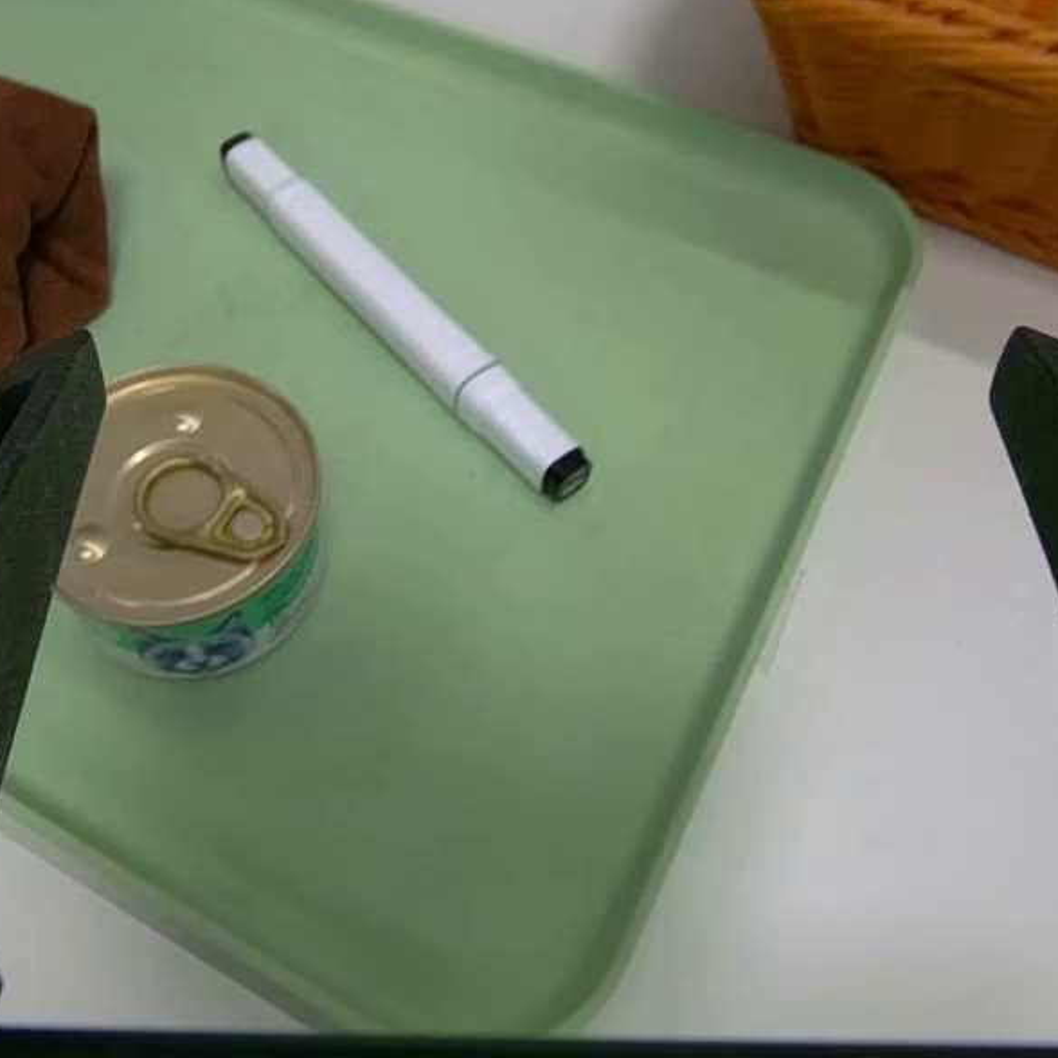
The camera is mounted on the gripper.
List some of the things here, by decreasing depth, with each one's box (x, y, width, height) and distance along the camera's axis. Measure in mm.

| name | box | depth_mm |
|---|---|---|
| white marker pen | [221, 133, 369, 367] | 300 |
| tin can | [58, 367, 264, 311] | 249 |

